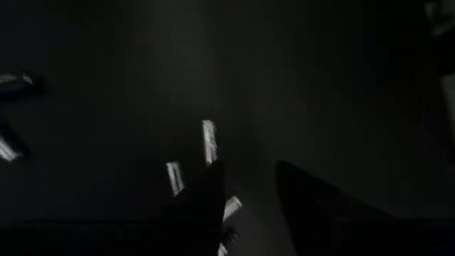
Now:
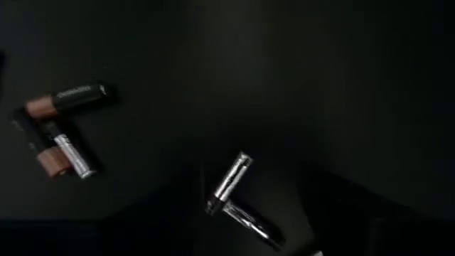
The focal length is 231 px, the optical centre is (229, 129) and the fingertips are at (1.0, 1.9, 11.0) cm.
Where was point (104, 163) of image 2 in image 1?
[31, 148]
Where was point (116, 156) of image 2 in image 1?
[43, 141]
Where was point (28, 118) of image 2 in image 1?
out of view
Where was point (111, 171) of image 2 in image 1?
[38, 155]
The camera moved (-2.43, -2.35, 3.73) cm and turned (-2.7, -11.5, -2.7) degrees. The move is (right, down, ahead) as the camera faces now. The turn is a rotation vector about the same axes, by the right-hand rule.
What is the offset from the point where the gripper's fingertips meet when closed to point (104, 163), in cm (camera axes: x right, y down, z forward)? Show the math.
Match in image 1: (31, 148)
Lens distortion: small
With the camera's turn undone = (31, 148) rotated by (2.7, 11.5, 2.7) degrees = (100, 128)
Disparity in y = 128 - 163 = -35 px
Pixels from centre = 128 - 129 = -1 px
Depth = (focal length × move down - pixels from centre × move ahead) / disparity = (231 × (-2.35) - (-1) × 3.73) / (-35) = (-542.85 - (-3.73)) / (-35) = -539.12 / (-35) = 15.4 cm
Right of the camera = (x - centre x) × depth / focal length = (104 - 229) × 15.4 / 231 = -8.3 cm
Down from the camera = (y - centre y) × depth / focal length = (163 - 129) × 15.4 / 231 = 2.3 cm
From the fingertips = (right, down, depth) - fingertips = (-8.3, 2.3, 15.4) - (1.0, 1.9, 11.0) = (-9.3, 0.4, 4.4) cm
Would closing now pinch that exact spot? no
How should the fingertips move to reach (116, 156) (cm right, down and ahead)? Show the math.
Match in image 1: (43, 141)
Lens distortion: small
With the camera's turn undone = (43, 141) rotated by (2.7, 11.5, 2.7) degrees = (110, 123)
Disparity in y = 123 - 156 = -33 px
Pixels from centre = 123 - 129 = -6 px
Depth = (focal length × move down - pixels from centre × move ahead) / disparity = (231 × (-2.35) - (-6) × 3.73) / (-33) = (-542.85 - (-22.38)) / (-33) = -520.47 / (-33) = 15.8 cm
Right of the camera = (x - centre x) × depth / focal length = (116 - 229) × 15.8 / 231 = -7.7 cm
Down from the camera = (y - centre y) × depth / focal length = (156 - 129) × 15.8 / 231 = 1.8 cm
From the fingertips = (right, down, depth) - fingertips = (-7.7, 1.8, 15.8) - (1.0, 1.9, 11.0) = (-8.7, -0.1, 4.8) cm
Would closing now pinch that exact spot? no
